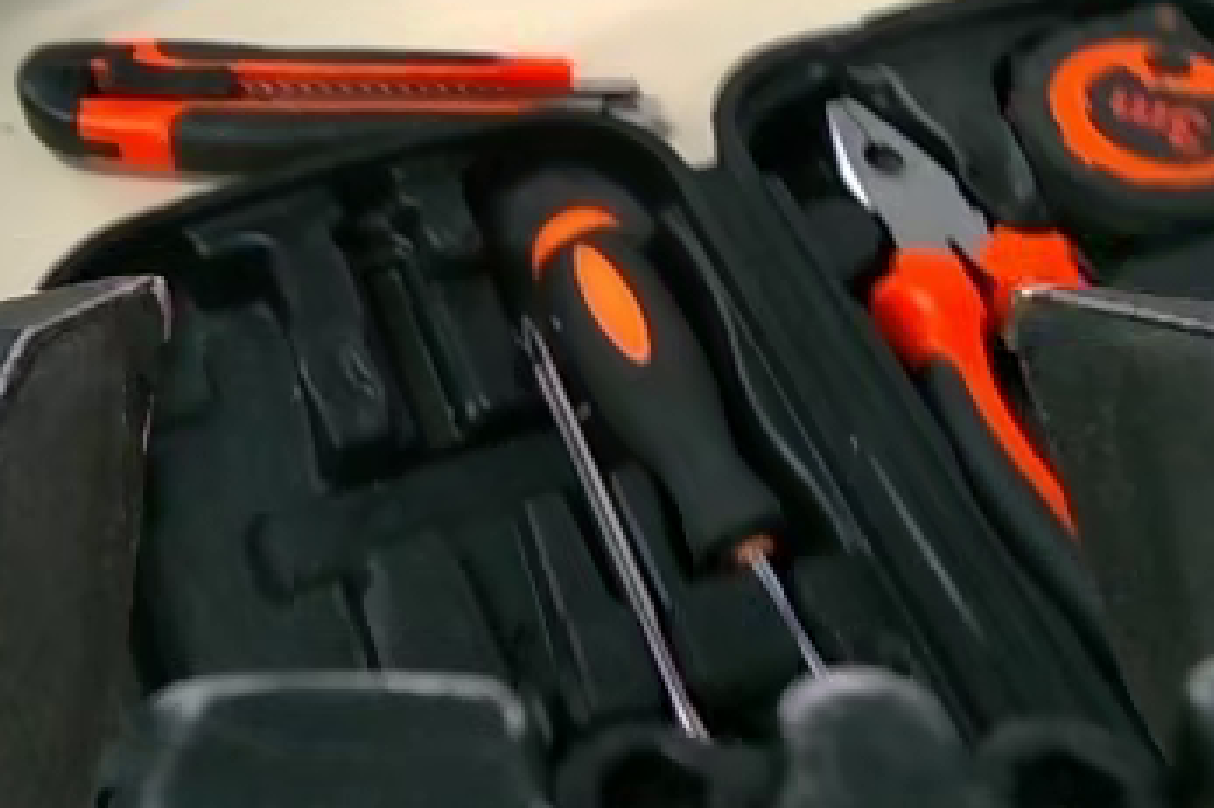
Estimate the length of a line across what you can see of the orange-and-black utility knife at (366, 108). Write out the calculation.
Actual span: about 14.3 cm
Endpoints: (26, 108), (638, 108)
Apparent span = 638 - 26 = 612 px
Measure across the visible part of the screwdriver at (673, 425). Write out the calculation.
Actual span: about 1.9 cm
Endpoints: (629, 447), (723, 402)
Apparent span = sqrt((723 - 629)^2 + (447 - 402)^2) = 104 px
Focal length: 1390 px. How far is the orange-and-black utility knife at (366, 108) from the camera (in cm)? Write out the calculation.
Distance = focal length * actual span / apparent span = 1390 * 14.3 / 612 = 32.5 cm
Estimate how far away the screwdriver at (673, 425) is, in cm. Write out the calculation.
Distance = focal length * actual span / apparent span = 1390 * 1.9 / 104 = 25.4 cm
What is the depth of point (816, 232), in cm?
27.3
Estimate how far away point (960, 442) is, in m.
0.240
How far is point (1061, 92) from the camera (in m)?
0.292
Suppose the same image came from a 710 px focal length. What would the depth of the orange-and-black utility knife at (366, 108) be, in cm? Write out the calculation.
Distance = focal length * actual span / apparent span = 710 * 14.3 / 612 = 16.6 cm
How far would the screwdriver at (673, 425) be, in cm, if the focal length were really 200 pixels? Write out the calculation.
Distance = focal length * actual span / apparent span = 200 * 1.9 / 104 = 3.7 cm
